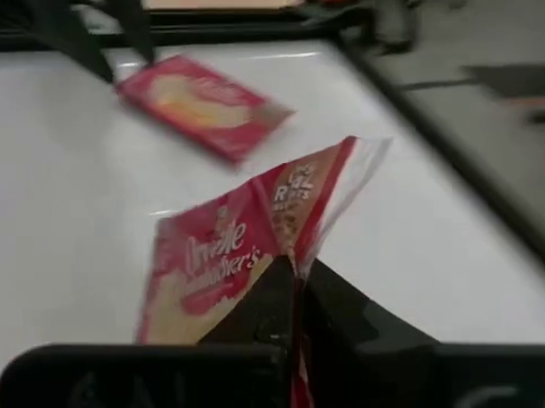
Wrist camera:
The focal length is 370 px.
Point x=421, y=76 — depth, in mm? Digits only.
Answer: 2288
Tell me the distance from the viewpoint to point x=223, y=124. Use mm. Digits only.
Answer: 346
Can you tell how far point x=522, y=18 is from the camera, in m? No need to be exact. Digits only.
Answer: 3.33
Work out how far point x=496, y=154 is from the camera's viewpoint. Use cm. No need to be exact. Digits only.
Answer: 183
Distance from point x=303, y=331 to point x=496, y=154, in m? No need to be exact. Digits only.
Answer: 2.07
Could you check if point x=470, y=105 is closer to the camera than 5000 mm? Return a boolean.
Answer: true
